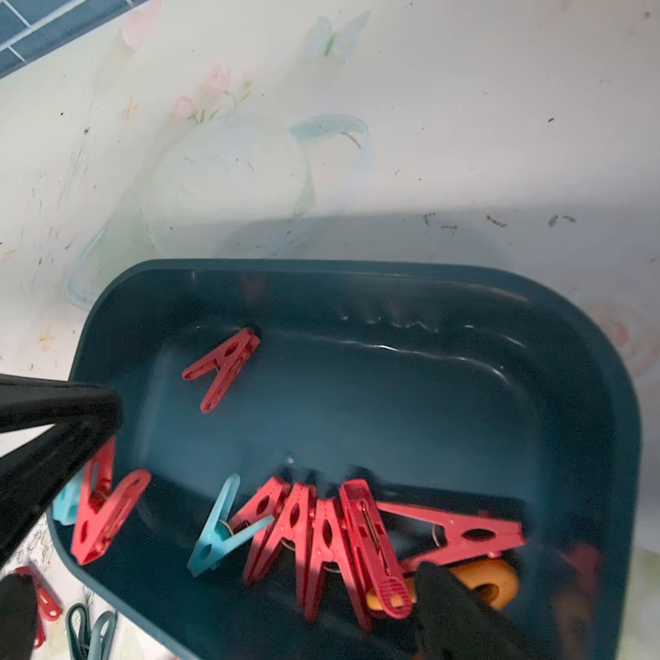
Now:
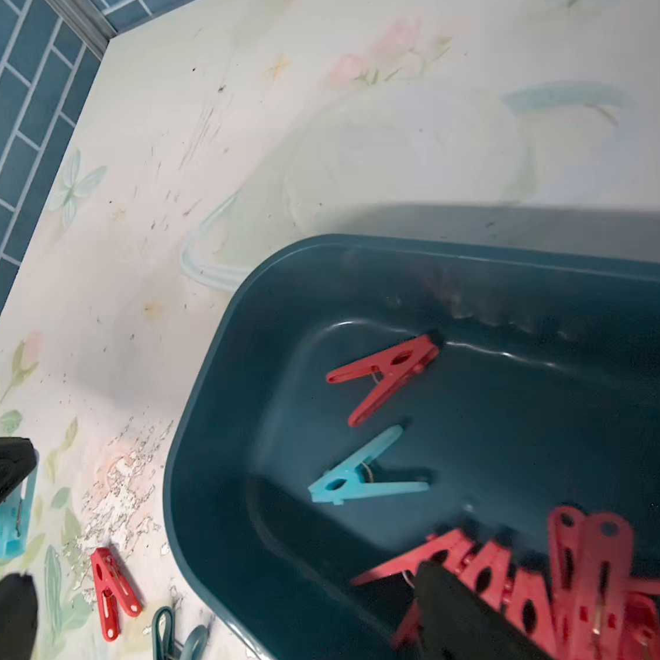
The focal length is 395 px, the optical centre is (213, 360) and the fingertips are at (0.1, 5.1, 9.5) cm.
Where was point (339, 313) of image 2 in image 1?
[190, 320]
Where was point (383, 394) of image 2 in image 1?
[223, 381]
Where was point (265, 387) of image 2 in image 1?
[139, 392]
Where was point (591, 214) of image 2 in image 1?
[350, 218]
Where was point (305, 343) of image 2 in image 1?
[166, 349]
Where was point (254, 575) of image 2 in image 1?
[142, 556]
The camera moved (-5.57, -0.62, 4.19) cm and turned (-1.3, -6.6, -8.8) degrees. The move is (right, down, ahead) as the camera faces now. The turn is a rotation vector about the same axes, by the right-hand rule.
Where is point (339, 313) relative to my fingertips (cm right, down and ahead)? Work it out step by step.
Same point in image 1: (190, 320)
Lens distortion: small
Corrected for the turn = (190, 320) rotated by (1.3, 6.6, 8.8) degrees = (242, 311)
Shift in x = 242 - 339 = -97 px
Pixels from centre = 242 - 213 = 29 px
Depth = (focal length * move right - pixels from centre * move ahead) / shift = (395 * (-5.57) - 29 * 4.19) / (-97) = (-2200.15 - 121.51) / (-97) = -2321.66 / (-97) = 23.9 cm
Right of the camera = (x - centre x) * depth / focal length = (339 - 213) * 23.9 / 395 = 7.6 cm
Down from the camera = (y - centre y) * depth / focal length = (313 - 360) * 23.9 / 395 = -2.8 cm
Offset = (right, down, depth) - fingertips = (7.6, -2.8, 23.9) - (0.1, 5.1, 9.5) = (7.5, -7.9, 14.4) cm
Between the fingers? no
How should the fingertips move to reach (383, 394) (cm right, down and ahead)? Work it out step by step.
Same point in image 1: (223, 381)
Lens distortion: small
Corrected for the turn = (223, 381) rotated by (1.3, 6.6, 8.8) degrees = (266, 377)
Shift in x = 266 - 383 = -117 px
Pixels from centre = 266 - 213 = 53 px
Depth = (focal length * move right - pixels from centre * move ahead) / shift = (395 * (-5.57) - 53 * 4.19) / (-117) = (-2200.15 - 222.07) / (-117) = -2422.22 / (-117) = 20.7 cm
Right of the camera ≈ 8.9 cm
Down from the camera ≈ 1.6 cm
Offset = (right, down, depth) - fingertips = (8.9, 1.6, 20.7) - (0.1, 5.1, 9.5) = (8.8, -3.5, 11.2) cm
Between the fingers? no
